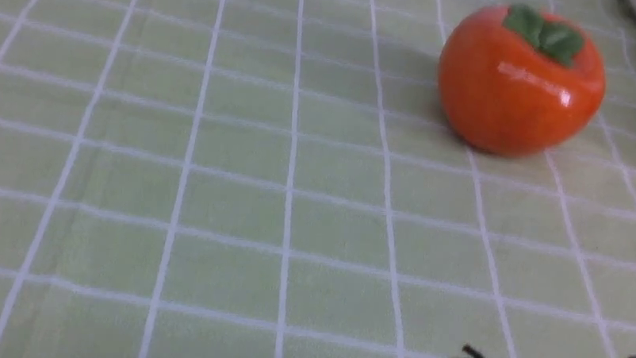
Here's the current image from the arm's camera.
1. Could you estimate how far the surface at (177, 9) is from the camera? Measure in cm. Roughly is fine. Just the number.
40
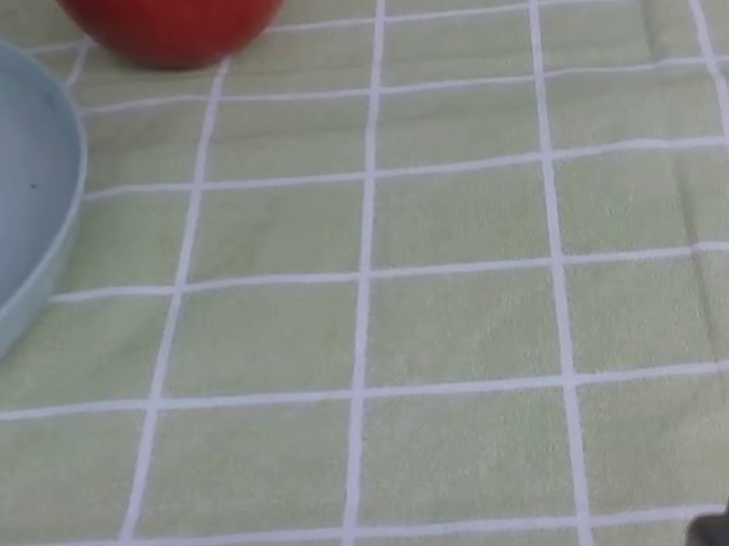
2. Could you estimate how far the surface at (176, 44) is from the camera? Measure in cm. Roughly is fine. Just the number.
38
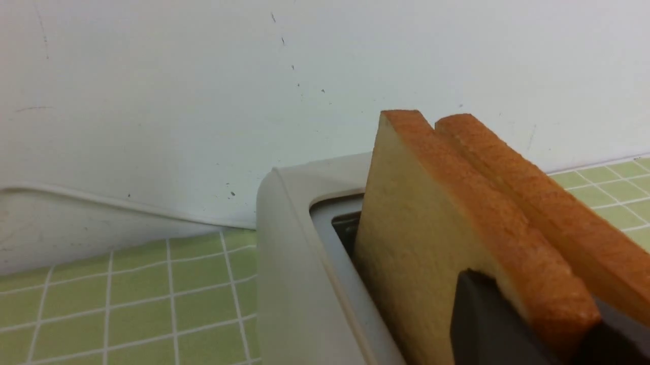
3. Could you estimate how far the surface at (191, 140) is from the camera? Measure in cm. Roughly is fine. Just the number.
40
